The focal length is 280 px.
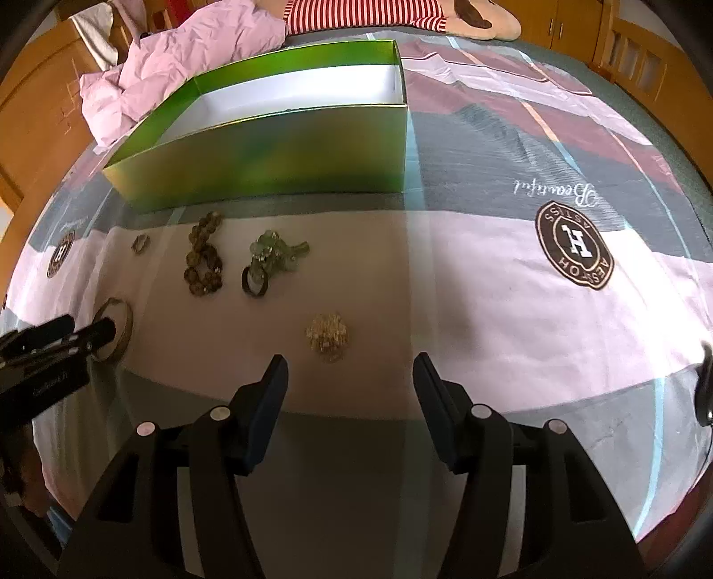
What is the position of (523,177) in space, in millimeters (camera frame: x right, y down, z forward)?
(150, -99, 193)

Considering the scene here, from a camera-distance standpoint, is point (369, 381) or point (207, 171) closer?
point (369, 381)

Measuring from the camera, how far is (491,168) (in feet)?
0.651

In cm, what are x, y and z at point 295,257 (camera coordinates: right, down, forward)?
(-3.5, -2.0, 16.6)

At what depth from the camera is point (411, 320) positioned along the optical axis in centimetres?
14.8

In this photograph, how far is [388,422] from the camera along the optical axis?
12.4cm

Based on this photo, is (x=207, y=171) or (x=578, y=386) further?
(x=207, y=171)

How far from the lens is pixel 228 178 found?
18.4 cm

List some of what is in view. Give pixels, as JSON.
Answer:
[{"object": "bangle", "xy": [127, 321]}, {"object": "striped plush", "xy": [379, 14]}]

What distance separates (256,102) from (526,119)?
0.355 metres

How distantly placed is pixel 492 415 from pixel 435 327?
8.3cm

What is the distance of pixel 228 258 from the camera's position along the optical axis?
0.586 feet

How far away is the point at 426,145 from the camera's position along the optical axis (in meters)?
0.216

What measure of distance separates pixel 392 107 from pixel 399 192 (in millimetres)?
71

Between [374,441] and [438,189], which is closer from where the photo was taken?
[374,441]

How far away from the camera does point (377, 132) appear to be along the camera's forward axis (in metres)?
0.146

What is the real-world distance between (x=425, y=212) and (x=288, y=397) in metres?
0.146

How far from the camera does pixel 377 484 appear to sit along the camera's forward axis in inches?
4.32
